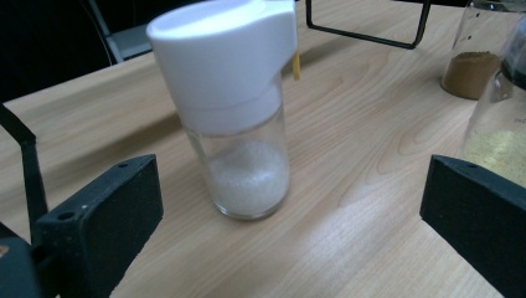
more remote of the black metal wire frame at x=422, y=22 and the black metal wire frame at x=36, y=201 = the black metal wire frame at x=422, y=22
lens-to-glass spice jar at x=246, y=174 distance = 155mm
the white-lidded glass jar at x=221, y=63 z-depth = 111mm
